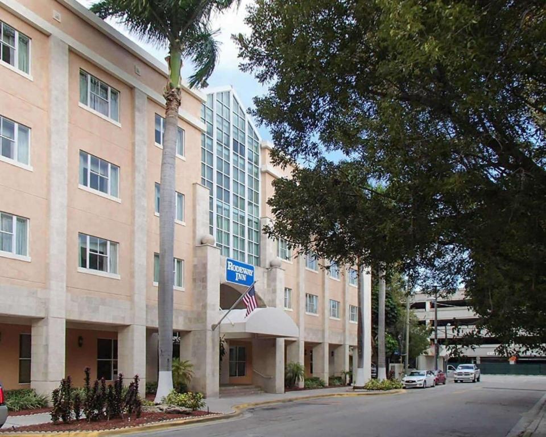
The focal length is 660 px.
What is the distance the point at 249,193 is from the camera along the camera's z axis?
122 feet

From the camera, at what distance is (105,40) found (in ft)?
82.3

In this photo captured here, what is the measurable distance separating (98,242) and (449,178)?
1737 cm

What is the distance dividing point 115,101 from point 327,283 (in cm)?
2380

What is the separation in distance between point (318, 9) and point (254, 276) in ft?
83.6

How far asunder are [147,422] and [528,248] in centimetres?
1087

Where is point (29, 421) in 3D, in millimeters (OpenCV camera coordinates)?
(-6436, 5355, 17453)

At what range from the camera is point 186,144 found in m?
30.4

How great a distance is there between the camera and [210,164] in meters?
33.2

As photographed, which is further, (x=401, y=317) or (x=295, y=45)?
(x=401, y=317)

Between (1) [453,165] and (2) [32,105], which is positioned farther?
(2) [32,105]

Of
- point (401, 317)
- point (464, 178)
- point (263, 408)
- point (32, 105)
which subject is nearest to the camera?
point (464, 178)

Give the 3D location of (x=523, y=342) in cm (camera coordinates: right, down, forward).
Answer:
(502, 248, 1323)

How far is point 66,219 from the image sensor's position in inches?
891

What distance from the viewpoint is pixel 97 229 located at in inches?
955

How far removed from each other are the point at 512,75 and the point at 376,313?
5059 centimetres

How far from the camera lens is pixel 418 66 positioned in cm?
905

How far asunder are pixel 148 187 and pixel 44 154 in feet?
20.0

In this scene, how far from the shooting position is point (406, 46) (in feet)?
28.3

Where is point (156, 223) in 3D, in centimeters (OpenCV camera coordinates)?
(-492, 20, 2783)

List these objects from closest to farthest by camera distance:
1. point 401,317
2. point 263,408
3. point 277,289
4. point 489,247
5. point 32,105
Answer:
point 489,247
point 32,105
point 263,408
point 277,289
point 401,317

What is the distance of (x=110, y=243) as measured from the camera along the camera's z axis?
2502cm

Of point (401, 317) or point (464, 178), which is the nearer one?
point (464, 178)
